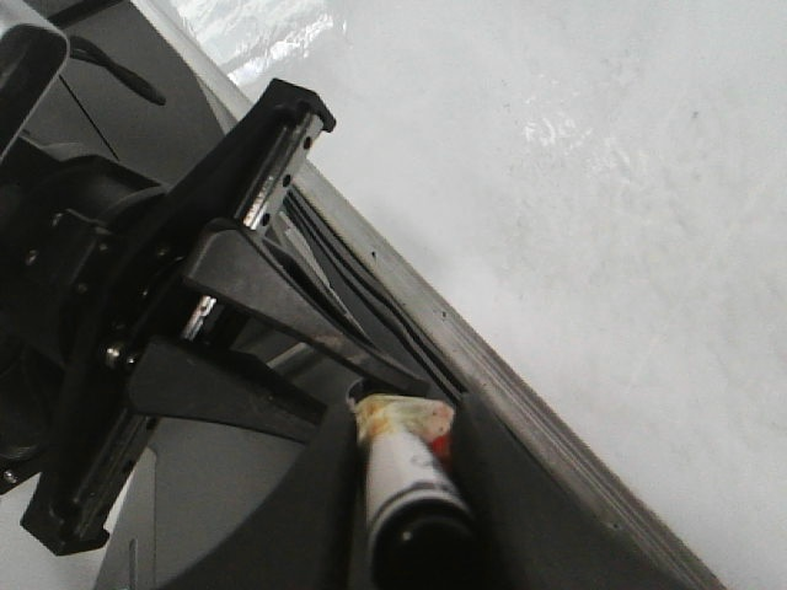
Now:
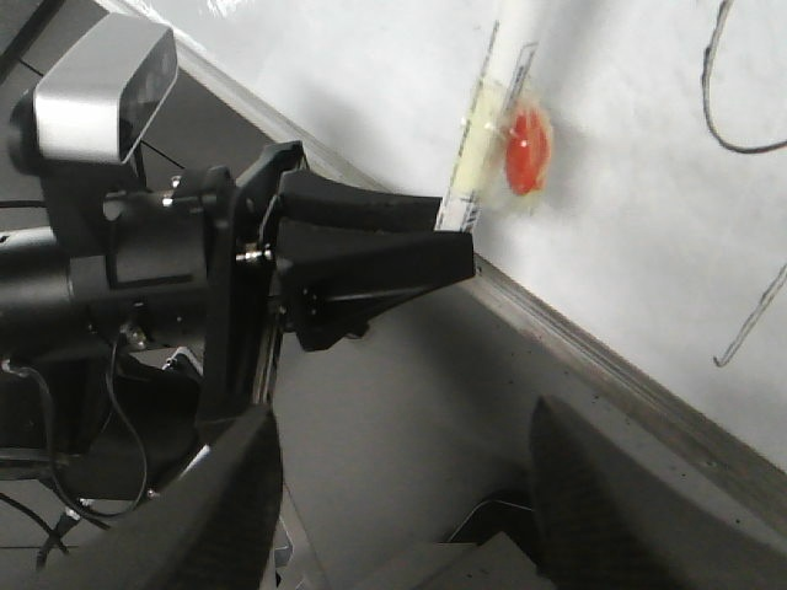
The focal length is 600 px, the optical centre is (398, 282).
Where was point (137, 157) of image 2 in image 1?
moved
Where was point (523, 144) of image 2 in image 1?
moved
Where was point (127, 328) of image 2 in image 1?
moved
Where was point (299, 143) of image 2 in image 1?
moved
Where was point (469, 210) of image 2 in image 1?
moved
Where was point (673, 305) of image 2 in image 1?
[614, 372]
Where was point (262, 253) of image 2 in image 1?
moved
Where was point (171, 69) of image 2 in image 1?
moved
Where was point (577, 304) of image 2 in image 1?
[526, 361]
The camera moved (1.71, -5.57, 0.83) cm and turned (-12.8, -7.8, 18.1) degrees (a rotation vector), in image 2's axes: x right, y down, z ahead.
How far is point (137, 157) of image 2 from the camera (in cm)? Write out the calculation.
Same point in image 1: it moved, so can't triangulate
Depth ≈ 24.2 cm
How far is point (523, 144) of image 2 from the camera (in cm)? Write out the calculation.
Same point in image 1: it moved, so can't triangulate
Depth ≈ 22.2 cm
